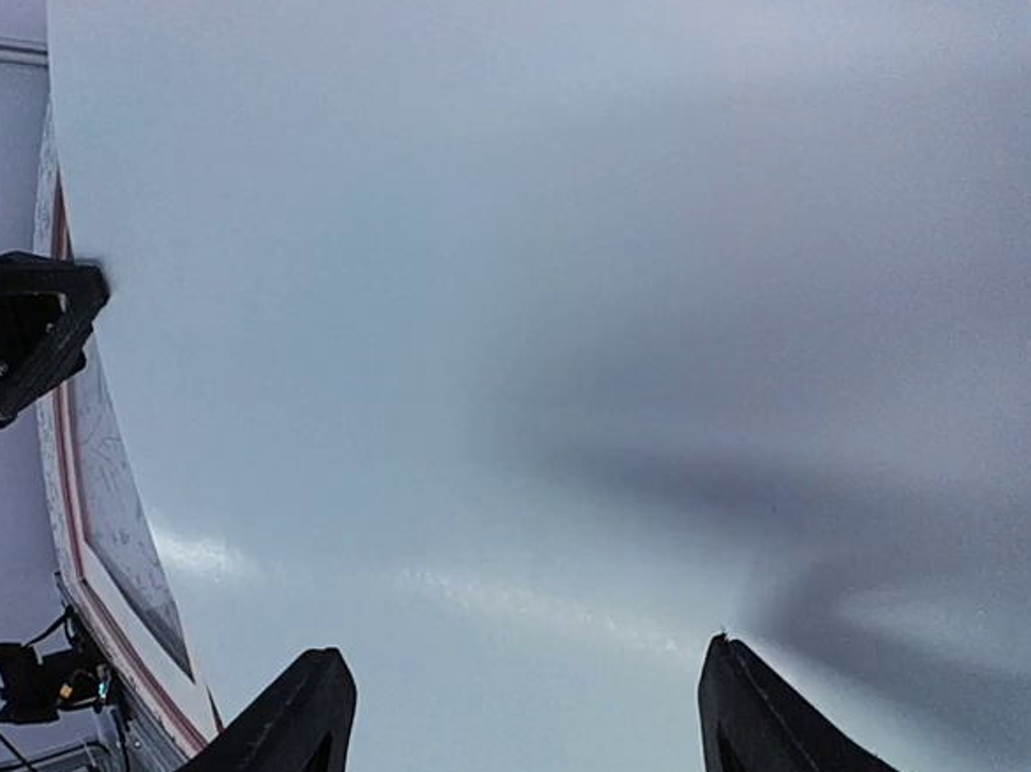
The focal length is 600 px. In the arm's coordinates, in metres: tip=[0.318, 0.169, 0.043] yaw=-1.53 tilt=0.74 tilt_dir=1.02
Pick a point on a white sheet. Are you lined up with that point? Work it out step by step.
White sheet: pixel (587, 312)
Spot straight below the gripper: (615, 611)
Error right in the image ≈ -0.005 m
Error up in the image ≈ 0.062 m
Image right, in the arm's axes = (cos(yaw), sin(yaw)) = (cos(-1.53), sin(-1.53)) = (0.041, -0.999)
Image up, in the arm's axes = (-sin(yaw), cos(yaw)) = (0.999, 0.041)
Move = error right × image right + error up × image up = -0.005 × (0.041, -0.999) + 0.062 × (0.999, 0.041) = (0.062, 0.008) m
Goal = tip + move = (0.318, 0.169) + (0.062, 0.008) = (0.380, 0.177) m
Length of the move = √(0.062² + 0.008²) = 0.063 m
Lined up (within 0.02 m)? 0.063 ≥ 0.02, so no
